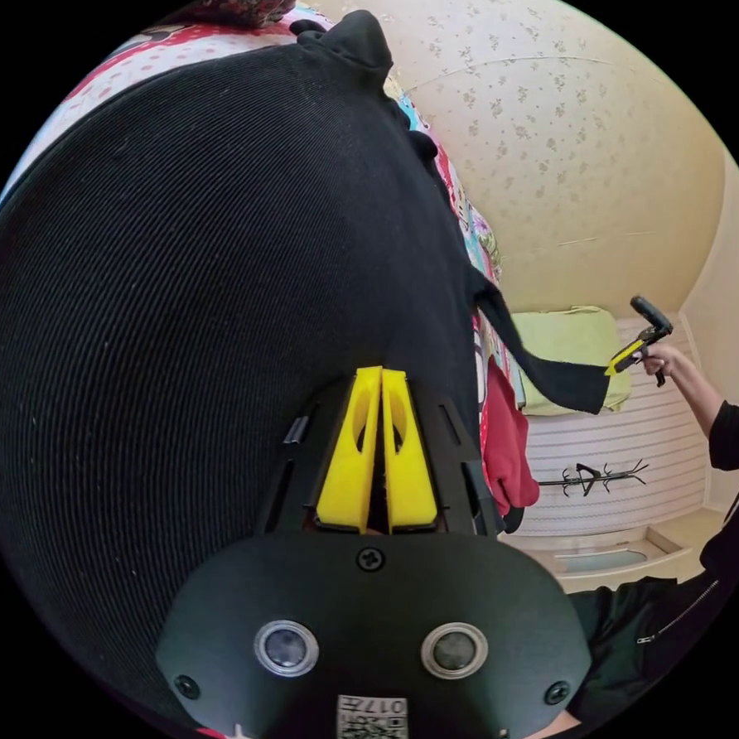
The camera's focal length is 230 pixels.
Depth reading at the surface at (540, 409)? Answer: It's roughly 178 centimetres from the lens.
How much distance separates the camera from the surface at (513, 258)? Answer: Maybe 145 centimetres.
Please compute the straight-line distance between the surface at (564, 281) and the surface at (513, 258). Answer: The distance is about 60 centimetres.
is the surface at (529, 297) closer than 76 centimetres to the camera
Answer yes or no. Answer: No.
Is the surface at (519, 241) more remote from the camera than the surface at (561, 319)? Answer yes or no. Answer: No.
